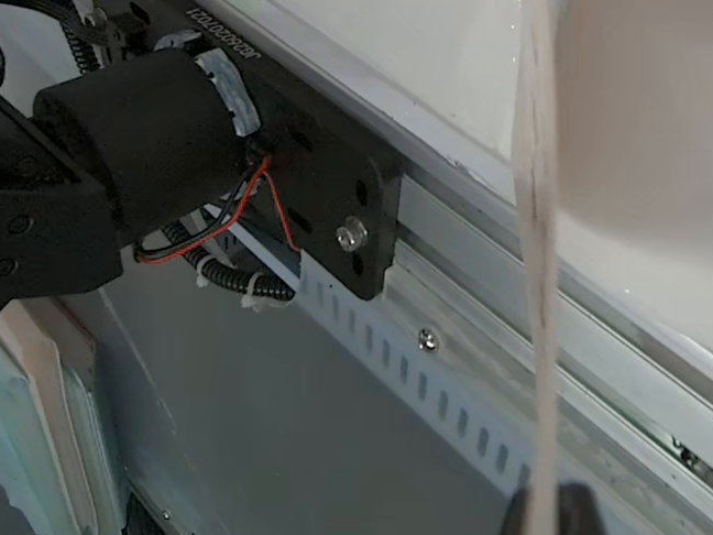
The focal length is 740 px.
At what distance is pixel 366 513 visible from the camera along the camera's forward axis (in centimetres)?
42.7

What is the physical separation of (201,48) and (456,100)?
12.8cm

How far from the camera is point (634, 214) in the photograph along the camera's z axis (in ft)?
0.63

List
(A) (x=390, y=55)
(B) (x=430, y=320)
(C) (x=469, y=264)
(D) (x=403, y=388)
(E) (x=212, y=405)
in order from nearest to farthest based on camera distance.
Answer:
(A) (x=390, y=55) → (C) (x=469, y=264) → (B) (x=430, y=320) → (D) (x=403, y=388) → (E) (x=212, y=405)

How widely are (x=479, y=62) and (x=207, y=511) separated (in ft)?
1.68

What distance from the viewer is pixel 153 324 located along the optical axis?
0.55 m

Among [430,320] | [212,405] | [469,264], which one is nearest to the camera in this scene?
[469,264]

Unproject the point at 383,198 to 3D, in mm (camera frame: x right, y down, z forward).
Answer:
(11, -23, 266)

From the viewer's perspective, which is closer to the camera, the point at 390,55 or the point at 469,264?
the point at 390,55

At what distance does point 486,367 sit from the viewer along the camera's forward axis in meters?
0.28

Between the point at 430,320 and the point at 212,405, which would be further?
the point at 212,405

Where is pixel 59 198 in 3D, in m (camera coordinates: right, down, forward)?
(-0.086, -0.023, 0.256)

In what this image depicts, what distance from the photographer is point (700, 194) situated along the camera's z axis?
17.1 cm

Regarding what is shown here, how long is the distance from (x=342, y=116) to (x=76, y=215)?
0.285ft

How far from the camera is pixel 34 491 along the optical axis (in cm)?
69.9

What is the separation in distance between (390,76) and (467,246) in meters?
0.06

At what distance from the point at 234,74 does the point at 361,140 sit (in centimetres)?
6.5

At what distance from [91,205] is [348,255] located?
89 mm

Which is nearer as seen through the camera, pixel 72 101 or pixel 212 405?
pixel 72 101

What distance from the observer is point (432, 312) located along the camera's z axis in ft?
0.94

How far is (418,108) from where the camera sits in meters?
0.24

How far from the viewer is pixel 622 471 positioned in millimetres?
247

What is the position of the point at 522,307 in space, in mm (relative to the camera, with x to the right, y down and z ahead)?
(57, 12, 253)
